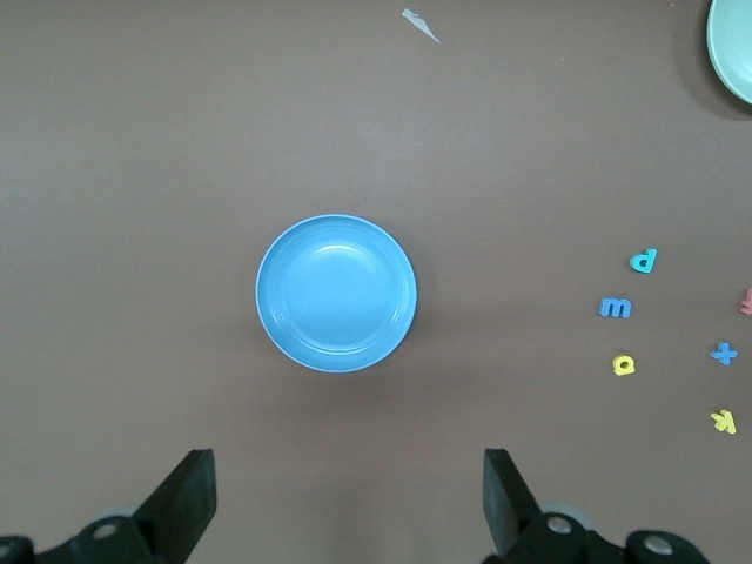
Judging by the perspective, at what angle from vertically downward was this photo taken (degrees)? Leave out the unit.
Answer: 8
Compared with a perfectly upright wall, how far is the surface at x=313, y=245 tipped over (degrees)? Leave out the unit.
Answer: 80
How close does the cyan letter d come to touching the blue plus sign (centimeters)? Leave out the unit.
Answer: 14
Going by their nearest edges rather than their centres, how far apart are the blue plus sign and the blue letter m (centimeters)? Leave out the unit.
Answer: 12
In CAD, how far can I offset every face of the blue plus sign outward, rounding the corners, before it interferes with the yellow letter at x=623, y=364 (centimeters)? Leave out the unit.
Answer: 10
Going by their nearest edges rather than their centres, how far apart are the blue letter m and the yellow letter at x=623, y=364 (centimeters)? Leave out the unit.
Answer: 5
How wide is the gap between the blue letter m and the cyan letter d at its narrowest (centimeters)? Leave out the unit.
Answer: 4
